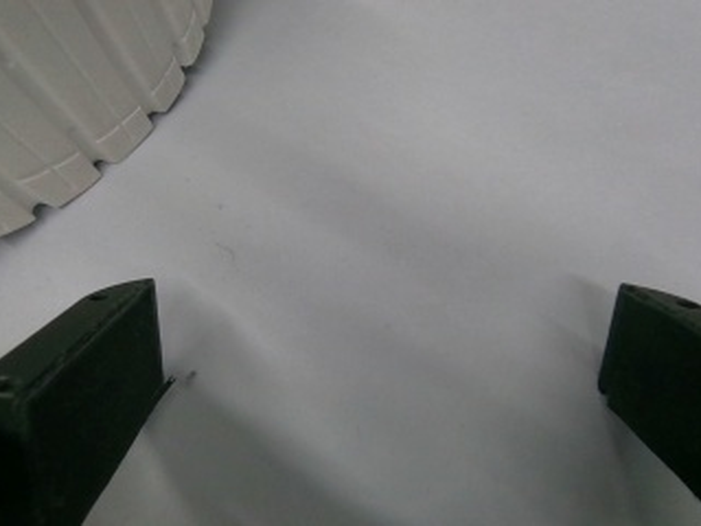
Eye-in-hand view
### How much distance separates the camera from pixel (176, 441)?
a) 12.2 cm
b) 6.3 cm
a)

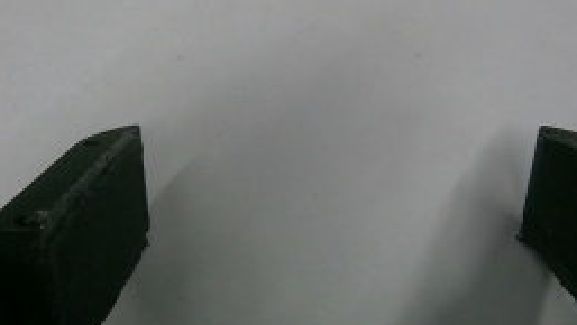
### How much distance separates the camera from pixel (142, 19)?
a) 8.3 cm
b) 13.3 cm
b)

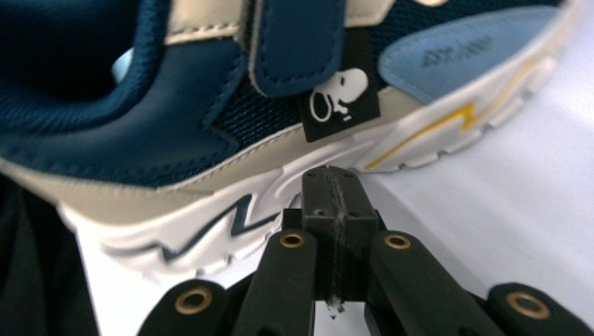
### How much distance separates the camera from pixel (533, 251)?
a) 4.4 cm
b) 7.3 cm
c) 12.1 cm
c)

